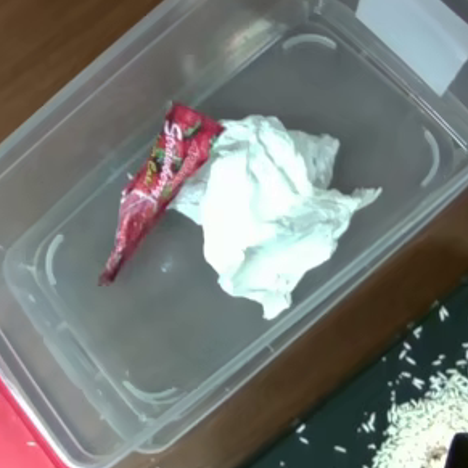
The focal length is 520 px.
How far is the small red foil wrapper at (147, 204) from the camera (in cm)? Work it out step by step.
True size ≈ 13.5 cm
Endpoints: (103, 283), (200, 113)
Apparent size = √((200 - 103)² + (283 - 113)²) = 196 px
Distance = focal length × true size / apparent size = 520 × 13.5 / 196 = 35.8 cm
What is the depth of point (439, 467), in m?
0.326
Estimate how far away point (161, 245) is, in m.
0.381
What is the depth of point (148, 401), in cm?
36.3
